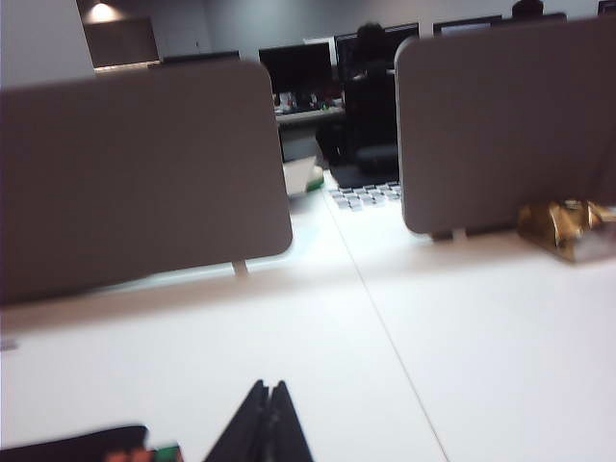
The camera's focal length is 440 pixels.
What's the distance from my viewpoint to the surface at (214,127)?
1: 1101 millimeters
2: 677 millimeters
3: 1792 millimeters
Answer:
2
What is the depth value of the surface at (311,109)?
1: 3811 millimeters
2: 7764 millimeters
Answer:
1
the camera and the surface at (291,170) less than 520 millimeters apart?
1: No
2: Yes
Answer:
1
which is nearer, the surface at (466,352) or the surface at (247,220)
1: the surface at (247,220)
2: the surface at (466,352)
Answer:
2
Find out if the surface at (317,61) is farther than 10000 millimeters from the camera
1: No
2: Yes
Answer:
1
